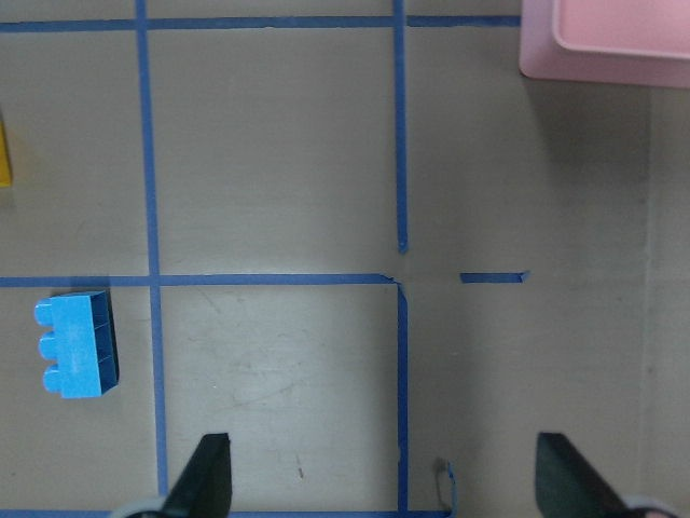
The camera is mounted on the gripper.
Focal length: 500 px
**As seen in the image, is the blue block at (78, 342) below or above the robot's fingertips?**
above

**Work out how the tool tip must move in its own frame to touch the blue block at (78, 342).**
left: 26.3 centimeters, down: 5.1 centimeters, forward: 29.4 centimeters

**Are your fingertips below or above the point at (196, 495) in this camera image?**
above

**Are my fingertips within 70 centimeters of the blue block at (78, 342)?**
yes

